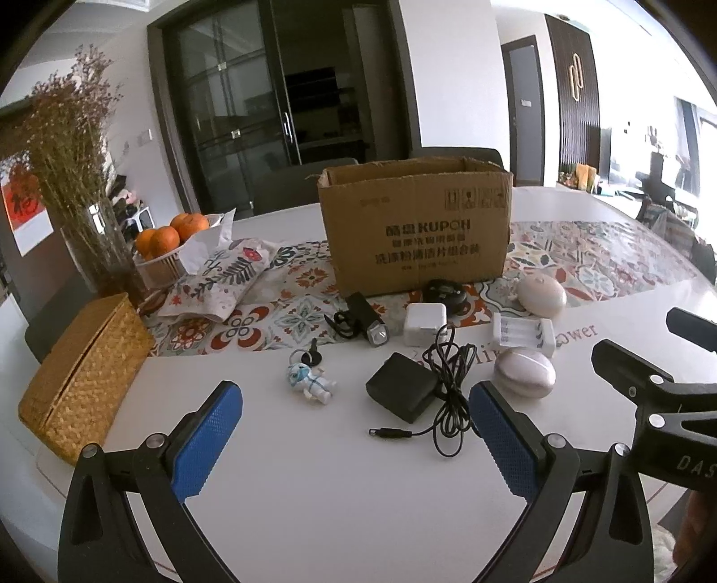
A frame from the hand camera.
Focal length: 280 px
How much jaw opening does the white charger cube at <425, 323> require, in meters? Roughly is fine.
0.04

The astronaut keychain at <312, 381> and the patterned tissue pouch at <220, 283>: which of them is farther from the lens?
patterned tissue pouch

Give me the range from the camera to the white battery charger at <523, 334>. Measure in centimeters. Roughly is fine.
26

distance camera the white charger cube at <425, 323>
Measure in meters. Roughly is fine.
0.27

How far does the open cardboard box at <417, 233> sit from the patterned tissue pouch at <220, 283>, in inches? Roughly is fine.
11

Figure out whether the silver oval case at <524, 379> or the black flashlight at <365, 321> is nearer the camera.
silver oval case

